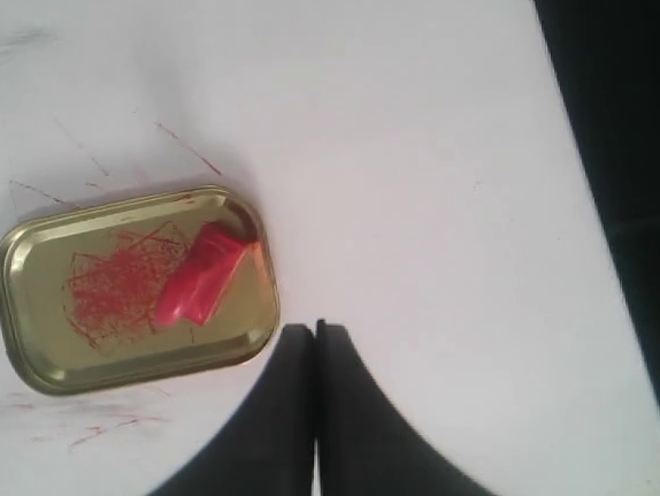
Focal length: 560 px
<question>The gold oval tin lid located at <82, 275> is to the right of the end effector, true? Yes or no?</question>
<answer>no</answer>
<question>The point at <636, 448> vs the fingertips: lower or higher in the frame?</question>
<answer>lower</answer>
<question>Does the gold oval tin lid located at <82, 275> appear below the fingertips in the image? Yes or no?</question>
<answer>no</answer>
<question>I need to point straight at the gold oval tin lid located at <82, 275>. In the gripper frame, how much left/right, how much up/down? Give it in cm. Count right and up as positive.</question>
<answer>[-11.1, -5.3]</answer>
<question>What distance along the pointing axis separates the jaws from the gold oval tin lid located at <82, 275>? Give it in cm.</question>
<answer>14.9</answer>
